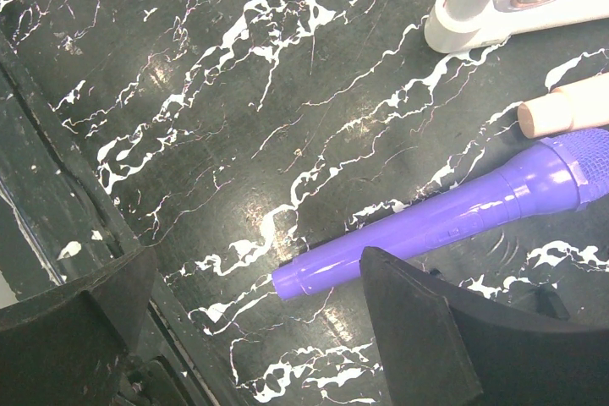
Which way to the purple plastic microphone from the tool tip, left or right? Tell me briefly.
The purple plastic microphone? right.

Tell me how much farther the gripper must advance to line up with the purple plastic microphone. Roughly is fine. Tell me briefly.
7 cm ahead.

